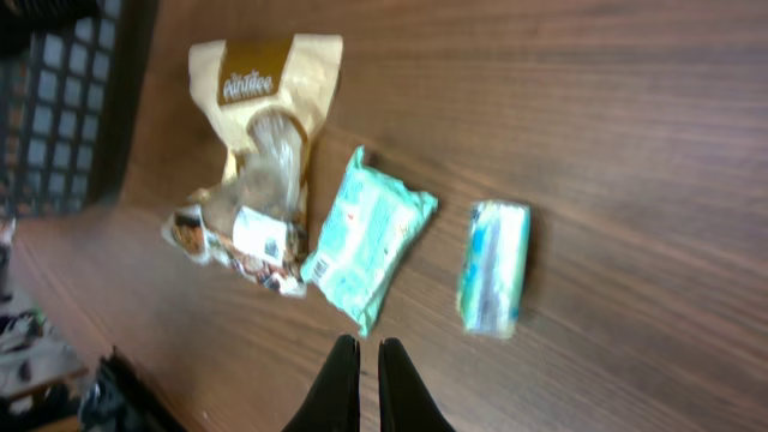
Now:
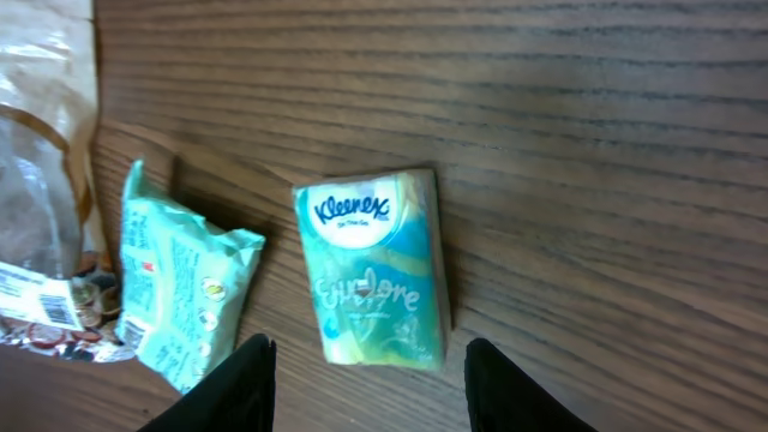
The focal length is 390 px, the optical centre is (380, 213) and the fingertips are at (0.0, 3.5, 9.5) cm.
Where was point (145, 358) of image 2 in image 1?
[324, 286]
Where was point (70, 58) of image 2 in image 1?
[322, 85]
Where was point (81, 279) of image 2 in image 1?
[293, 226]
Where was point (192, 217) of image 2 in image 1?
[396, 181]
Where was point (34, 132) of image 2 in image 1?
[294, 128]
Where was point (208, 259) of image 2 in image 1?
[402, 209]
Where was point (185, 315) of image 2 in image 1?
[368, 252]
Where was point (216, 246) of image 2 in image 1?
[409, 201]
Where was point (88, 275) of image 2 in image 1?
[296, 225]
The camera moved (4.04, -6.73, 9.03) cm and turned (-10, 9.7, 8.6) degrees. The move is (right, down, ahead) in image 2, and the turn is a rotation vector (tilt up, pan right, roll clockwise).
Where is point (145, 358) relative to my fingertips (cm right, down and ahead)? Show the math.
Same point in image 1: (324, 286)
Lens distortion: small
Corrected for the turn = (324, 286) rotated by (10, -9.7, -8.6) degrees = (263, 231)
Shift in y = 231 - 358 = -127 px
Pixels from centre = 231 - 213 = 18 px
Depth = (focal length * move down - pixels from centre * move ahead) / shift = (390 * (-6.73) - 18 * 9.03) / (-127) = (-2624.7 - 162.54) / (-127) = -2787.24 / (-127) = 21.9 cm
Right of the camera ~ -13.4 cm
Down from the camera ~ 8.2 cm
From the fingertips = (right, down, depth) - fingertips = (-13.4, 8.2, 21.9) - (0.0, 3.5, 9.5) = (-13.4, 4.7, 12.4) cm
If I closed now, would that point be between the fingertips? no
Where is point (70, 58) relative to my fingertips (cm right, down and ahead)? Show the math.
Same point in image 1: (322, 85)
Lens distortion: small
Corrected for the turn = (322, 85) rotated by (10, -9.7, -8.6) degrees = (218, 13)
Shift in x = 218 - 70 = 148 px
Pixels from centre = 218 - 380 = -162 px
Depth = (focal length * move right - pixels from centre * move ahead) / shift = (390 * 4.04 - (-162) * 9.03) / 148 = (1575.6 - (-1462.86)) / 148 = 3038.46 / 148 = 20.5 cm
Right of the camera ~ -16.5 cm
Down from the camera ~ -8.3 cm
From the fingertips = (right, down, depth) - fingertips = (-16.5, -8.3, 20.5) - (0.0, 3.5, 9.5) = (-16.5, -11.8, 11.0) cm
If I closed now, would that point be between the fingertips? no
